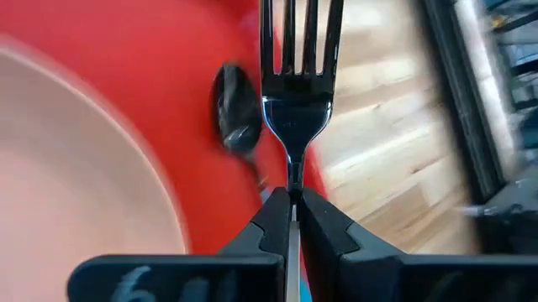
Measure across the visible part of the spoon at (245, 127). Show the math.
Real size ≈ 3.1 cm
Edges: (217, 130), (261, 126)
Size in pixels = √((261 − 217)² + (130 − 126)²) = 44 px
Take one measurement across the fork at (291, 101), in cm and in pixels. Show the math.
Real size ≈ 2.5 cm
Edges: (261, 101), (332, 101)
Size in pixels = 332 − 261 = 71 px
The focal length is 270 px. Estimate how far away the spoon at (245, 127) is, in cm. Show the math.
Distance from the camera = focal length × real size ÷ size in pixels = 270 × 3.1 ÷ 44 = 19.0 cm
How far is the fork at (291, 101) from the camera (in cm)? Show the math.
Distance from the camera = focal length × real size ÷ size in pixels = 270 × 2.5 ÷ 71 = 9.5 cm
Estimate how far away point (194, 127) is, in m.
0.194
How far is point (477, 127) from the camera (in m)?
0.363
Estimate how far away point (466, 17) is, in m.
0.379
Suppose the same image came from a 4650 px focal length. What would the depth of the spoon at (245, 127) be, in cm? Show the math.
Distance from the camera = focal length × real size ÷ size in pixels = 4650 × 3.1 ÷ 44 = 327.6 cm
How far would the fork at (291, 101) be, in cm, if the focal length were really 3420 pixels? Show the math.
Distance from the camera = focal length × real size ÷ size in pixels = 3420 × 2.5 ÷ 71 = 120.4 cm
